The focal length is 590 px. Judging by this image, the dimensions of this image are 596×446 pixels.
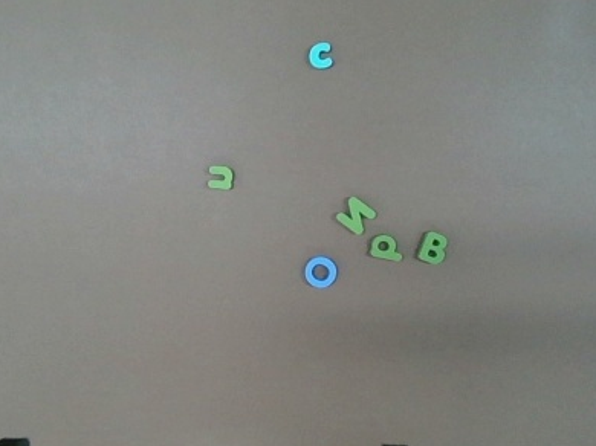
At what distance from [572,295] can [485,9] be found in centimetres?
30.8

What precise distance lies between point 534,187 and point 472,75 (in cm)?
13.1

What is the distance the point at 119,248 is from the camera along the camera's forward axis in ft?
2.039

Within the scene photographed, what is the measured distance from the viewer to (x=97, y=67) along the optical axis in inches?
23.79

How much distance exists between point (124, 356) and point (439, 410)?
1.145 feet

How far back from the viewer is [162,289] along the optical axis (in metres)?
0.627

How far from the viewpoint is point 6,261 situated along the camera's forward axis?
0.617 meters

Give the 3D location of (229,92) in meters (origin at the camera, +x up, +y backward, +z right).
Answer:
(0.134, -0.613, -0.071)

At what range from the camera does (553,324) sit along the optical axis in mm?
649

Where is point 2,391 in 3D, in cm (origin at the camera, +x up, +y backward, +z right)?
(-19.0, -62.8, -33.2)

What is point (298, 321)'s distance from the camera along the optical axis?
636 mm

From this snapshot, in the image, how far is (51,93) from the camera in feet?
1.983

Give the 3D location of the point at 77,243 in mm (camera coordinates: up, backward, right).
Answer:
(-22, -619, -238)

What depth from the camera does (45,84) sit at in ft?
1.978

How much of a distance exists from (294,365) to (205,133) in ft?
0.873

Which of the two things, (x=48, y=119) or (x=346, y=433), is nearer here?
(x=48, y=119)

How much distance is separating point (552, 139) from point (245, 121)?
31.4 cm

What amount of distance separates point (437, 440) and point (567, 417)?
0.141m

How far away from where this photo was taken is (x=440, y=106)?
624 mm
